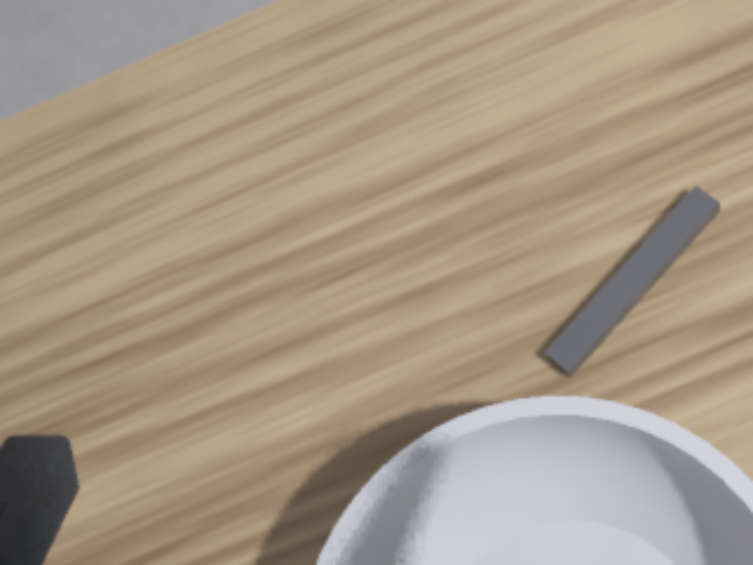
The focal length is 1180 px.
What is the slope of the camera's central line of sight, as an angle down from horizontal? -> 64°
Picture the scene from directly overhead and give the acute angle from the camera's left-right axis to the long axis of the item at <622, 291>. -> 45°
